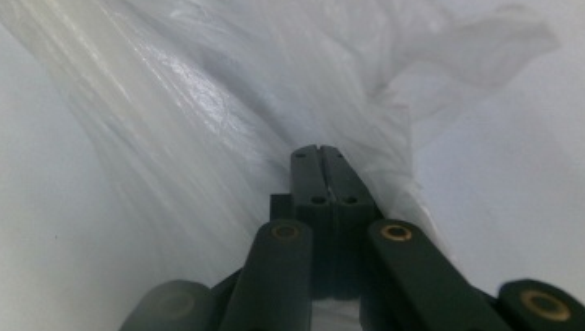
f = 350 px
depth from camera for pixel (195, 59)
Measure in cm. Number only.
12.4
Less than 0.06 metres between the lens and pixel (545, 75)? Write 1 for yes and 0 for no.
0
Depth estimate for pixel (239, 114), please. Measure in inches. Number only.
5.0
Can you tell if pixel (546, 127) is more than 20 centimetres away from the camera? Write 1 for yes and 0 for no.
0
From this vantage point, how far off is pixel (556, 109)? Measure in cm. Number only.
12.7
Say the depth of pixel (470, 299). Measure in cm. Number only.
5.5
